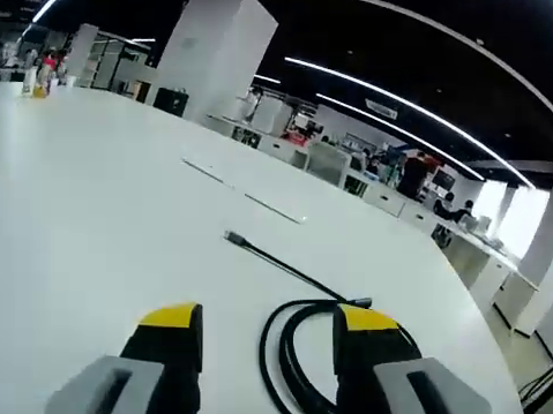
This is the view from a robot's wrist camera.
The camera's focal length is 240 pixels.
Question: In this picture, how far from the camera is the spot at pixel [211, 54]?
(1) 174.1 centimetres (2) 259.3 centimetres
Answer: 2

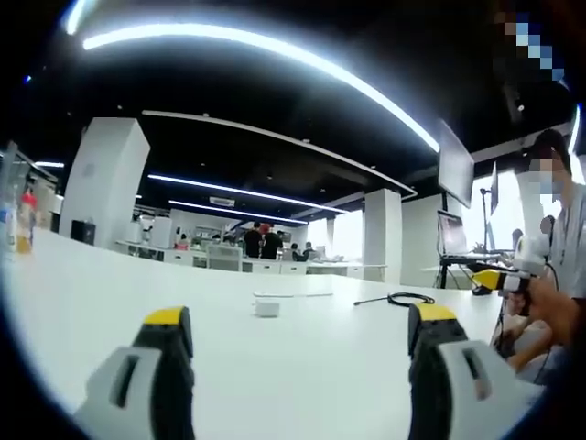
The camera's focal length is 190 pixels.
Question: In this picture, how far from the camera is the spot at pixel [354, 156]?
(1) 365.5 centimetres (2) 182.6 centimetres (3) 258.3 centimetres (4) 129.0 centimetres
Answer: 1

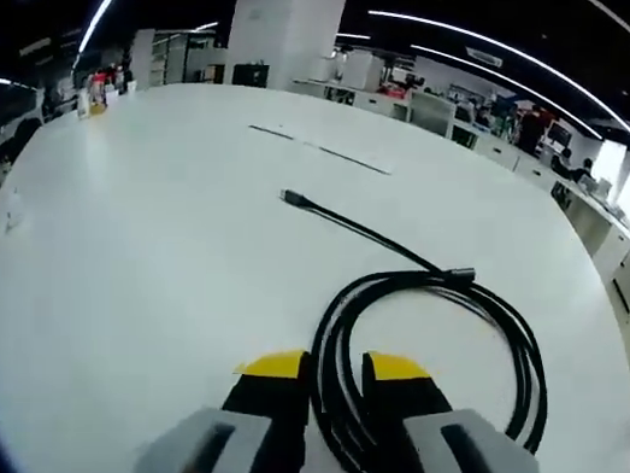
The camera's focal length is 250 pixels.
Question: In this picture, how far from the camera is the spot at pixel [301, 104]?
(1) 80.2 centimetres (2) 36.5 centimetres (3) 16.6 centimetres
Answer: 1

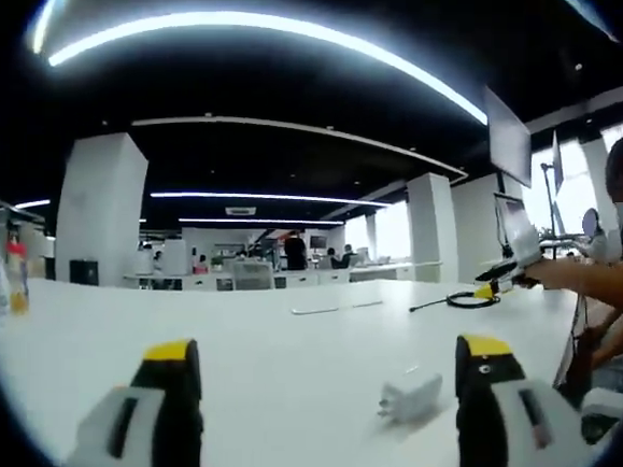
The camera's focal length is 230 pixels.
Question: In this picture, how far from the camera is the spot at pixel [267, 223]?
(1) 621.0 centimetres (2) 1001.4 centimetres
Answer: 1

